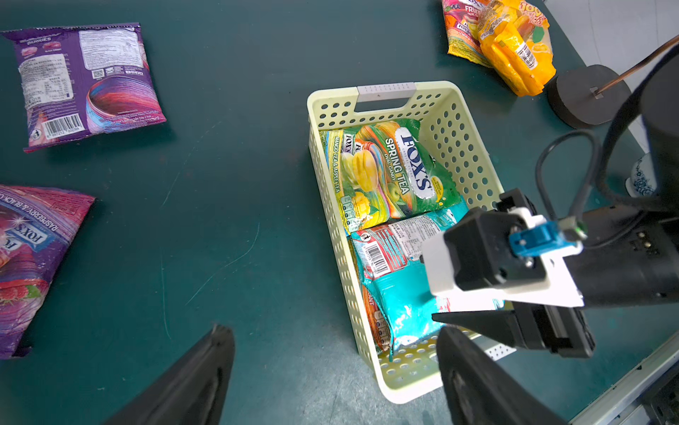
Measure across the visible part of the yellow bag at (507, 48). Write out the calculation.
True size ≈ 12.6 cm
Opposite edges: (482, 52), (550, 42)
Size in the image = √((550 - 482)² + (52 - 42)²) = 69 px
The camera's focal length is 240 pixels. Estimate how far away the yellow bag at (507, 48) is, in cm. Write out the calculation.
Depth = focal length · true size / size in the image = 240 · 12.6 / 69 = 43.8 cm
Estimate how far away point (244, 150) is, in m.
0.318
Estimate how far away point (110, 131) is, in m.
0.273
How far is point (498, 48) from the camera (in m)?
0.393
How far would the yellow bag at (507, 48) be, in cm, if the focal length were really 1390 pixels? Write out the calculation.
Depth = focal length · true size / size in the image = 1390 · 12.6 / 69 = 253.8 cm
